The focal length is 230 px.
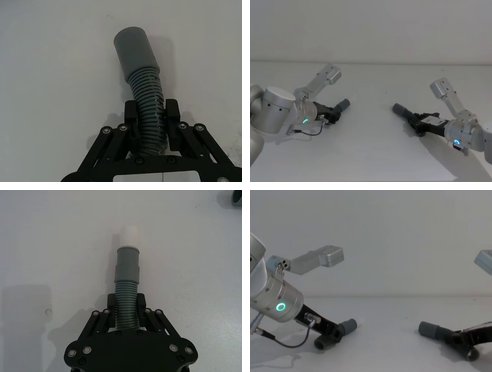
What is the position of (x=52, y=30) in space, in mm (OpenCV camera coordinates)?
(-60, -53, 205)

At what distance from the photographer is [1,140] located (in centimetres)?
17.7

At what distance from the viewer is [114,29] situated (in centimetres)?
19.6

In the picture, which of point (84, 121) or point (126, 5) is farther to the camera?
point (126, 5)

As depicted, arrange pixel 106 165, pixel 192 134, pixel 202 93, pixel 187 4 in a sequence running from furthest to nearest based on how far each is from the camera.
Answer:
pixel 187 4, pixel 202 93, pixel 192 134, pixel 106 165

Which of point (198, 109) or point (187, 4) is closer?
point (198, 109)

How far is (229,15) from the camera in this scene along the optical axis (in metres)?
0.185

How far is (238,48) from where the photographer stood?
0.569 feet

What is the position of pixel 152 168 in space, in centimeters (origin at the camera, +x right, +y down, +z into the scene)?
(1.6, 3.8, 11.4)

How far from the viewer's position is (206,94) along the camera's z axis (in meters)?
0.165

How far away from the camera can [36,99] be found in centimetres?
18.4

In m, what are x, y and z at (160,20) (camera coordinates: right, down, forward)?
(0.034, -0.061, 0.193)

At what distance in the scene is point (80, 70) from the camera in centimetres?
18.7

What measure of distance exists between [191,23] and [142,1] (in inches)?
1.91

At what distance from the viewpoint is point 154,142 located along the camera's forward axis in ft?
0.512

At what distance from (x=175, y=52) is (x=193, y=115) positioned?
5.3 centimetres

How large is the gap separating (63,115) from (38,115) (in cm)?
1.9

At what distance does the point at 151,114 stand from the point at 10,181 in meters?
0.108

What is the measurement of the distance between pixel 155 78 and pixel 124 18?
67 mm

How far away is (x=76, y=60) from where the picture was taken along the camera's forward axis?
19.1 centimetres

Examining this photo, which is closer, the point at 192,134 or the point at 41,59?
the point at 192,134

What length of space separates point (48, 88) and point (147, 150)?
0.091 metres

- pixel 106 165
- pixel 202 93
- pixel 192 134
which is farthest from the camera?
pixel 202 93
